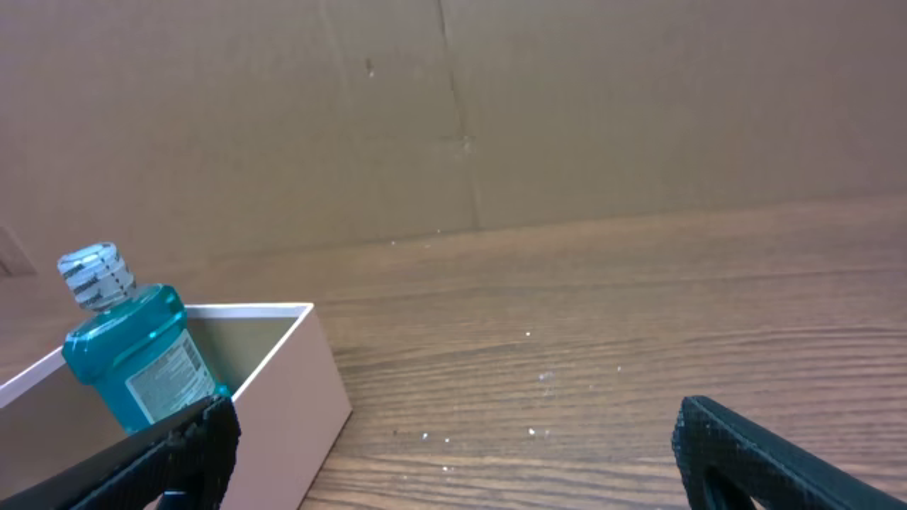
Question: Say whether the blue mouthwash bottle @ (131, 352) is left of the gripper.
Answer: Yes

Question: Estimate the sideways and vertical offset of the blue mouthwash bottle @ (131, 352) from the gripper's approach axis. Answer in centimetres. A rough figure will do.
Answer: 20 left; 11 down

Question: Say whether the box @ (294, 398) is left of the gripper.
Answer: Yes

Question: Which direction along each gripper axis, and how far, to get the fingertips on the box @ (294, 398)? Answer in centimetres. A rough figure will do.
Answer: 10 left; 14 down; 16 forward

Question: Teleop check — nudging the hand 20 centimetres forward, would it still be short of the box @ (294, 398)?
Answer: No

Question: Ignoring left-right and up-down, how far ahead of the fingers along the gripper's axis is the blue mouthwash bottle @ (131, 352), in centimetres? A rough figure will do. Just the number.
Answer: 17

